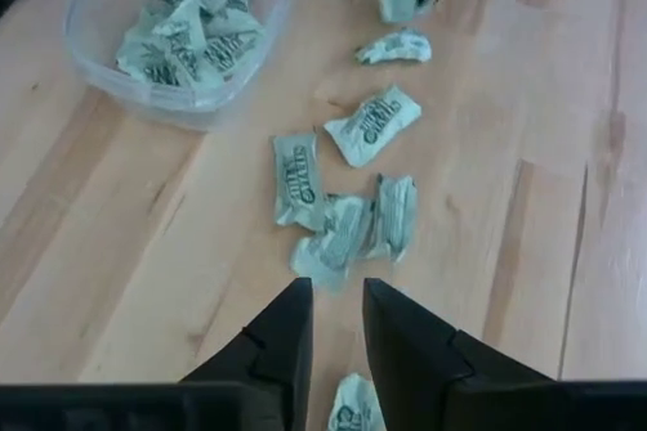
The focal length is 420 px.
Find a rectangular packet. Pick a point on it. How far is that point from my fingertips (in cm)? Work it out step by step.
Where the fingertips would meet: pixel (346, 302), depth ≈ 10.9 cm
Rectangular packet: pixel (362, 133), depth ≈ 24.0 cm
Forward = object depth - fingertip depth = 24.0 - 10.9 = 13.1 cm
Right of the fingertips ≈ 2.2 cm
Down from the fingertips ≈ -7.4 cm
Distance = √(forward² + right² + down²) = √(13.1² + 2.2² + (-7.4)²) = 15.2 cm
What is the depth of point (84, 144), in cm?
22.4
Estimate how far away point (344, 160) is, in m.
0.240
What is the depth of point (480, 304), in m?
0.223
